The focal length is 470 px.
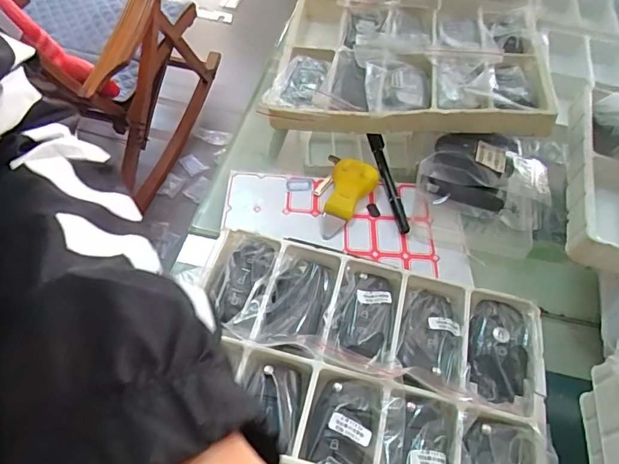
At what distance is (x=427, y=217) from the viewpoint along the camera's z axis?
39.6 centimetres

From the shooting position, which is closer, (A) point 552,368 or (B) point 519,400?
(B) point 519,400

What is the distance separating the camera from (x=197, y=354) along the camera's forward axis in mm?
150

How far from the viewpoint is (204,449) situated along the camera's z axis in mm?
124

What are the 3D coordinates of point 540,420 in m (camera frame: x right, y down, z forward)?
(0.141, 0.115, 0.286)

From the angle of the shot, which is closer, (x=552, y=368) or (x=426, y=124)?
(x=552, y=368)

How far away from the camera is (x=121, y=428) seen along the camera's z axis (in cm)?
12.4

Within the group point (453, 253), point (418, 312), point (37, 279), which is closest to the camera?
point (37, 279)

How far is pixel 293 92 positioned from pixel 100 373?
341 mm

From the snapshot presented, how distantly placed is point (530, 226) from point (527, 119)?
0.086 metres

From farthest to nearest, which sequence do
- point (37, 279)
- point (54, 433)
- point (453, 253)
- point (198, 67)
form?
point (198, 67), point (453, 253), point (37, 279), point (54, 433)

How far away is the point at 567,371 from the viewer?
0.337 m

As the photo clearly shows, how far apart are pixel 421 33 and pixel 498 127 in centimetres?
13.2

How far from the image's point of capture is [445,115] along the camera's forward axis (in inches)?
15.40

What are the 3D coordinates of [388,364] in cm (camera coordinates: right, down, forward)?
(5.0, 8.3, 29.5)

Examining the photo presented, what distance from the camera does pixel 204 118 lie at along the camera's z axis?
5.634 feet

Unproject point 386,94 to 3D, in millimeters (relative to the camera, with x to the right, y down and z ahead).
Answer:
(67, -120, 410)

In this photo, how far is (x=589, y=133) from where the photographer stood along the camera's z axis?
36.8 cm

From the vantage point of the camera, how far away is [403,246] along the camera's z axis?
1.257 ft

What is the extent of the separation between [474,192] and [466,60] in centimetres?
12.9

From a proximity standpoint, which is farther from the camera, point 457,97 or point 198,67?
point 198,67

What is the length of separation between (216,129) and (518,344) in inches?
61.14

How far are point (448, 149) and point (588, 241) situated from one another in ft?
0.436
